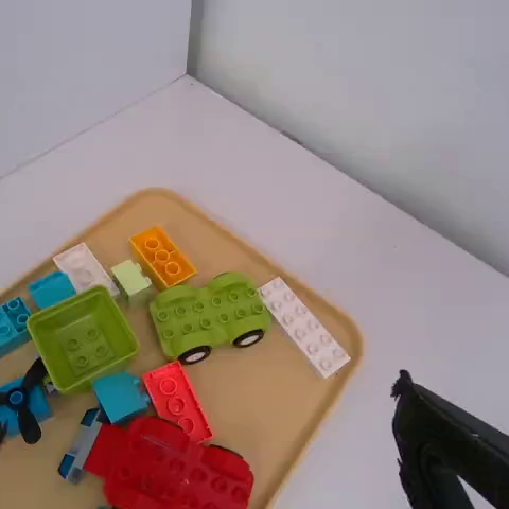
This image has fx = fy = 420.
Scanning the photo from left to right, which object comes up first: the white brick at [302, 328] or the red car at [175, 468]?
the red car
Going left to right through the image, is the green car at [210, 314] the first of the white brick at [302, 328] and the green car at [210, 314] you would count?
yes
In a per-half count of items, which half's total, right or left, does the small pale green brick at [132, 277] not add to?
right
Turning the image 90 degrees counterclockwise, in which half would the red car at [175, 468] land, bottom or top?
bottom
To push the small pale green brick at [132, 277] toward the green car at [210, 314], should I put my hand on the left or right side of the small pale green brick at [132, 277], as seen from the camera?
left
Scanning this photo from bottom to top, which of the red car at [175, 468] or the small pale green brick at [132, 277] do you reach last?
the small pale green brick
